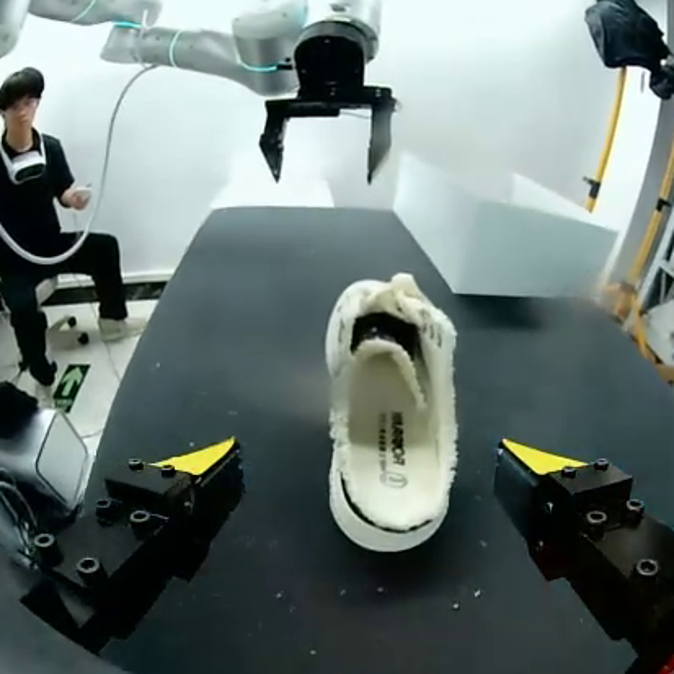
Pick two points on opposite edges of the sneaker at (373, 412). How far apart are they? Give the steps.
Real size ≈ 7.8 cm
Edges: (330, 414), (454, 411)
Apparent size = √((454 − 330)² + (414 − 411)²) = 124 px
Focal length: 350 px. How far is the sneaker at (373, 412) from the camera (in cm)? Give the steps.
Distance = focal length × real size / apparent size = 350 × 7.8 / 124 = 22.0 cm
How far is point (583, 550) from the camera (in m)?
0.052
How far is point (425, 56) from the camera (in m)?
1.186
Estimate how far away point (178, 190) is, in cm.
132.8
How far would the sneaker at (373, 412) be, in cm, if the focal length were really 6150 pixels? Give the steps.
Distance = focal length × real size / apparent size = 6150 × 7.8 / 124 = 386.9 cm
